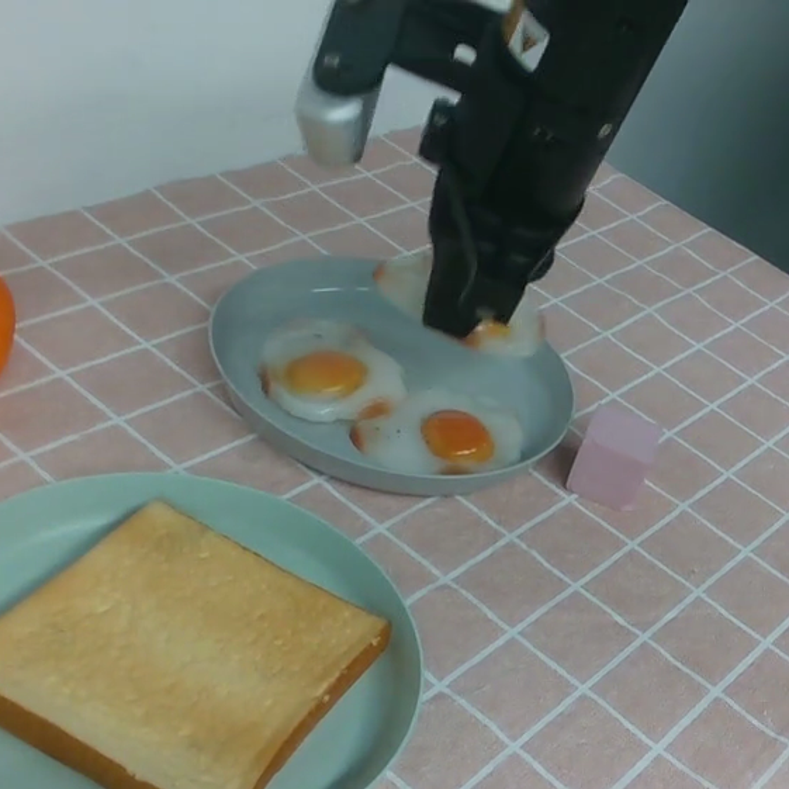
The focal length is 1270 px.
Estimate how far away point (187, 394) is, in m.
0.653
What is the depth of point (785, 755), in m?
0.572
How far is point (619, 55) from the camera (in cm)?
43.3
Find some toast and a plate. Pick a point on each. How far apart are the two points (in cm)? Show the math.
Toast: pixel (163, 670), depth ≈ 46.7 cm
Plate: pixel (7, 550), depth ≈ 52.1 cm
Gap in the image plane ≈ 9.0 cm
Depth gap = 52.1 - 46.7 = 5.4 cm
Total distance = √(gap in the image plane² + depth gap²) = √(9.0² + 5.4²) = 10.5 cm
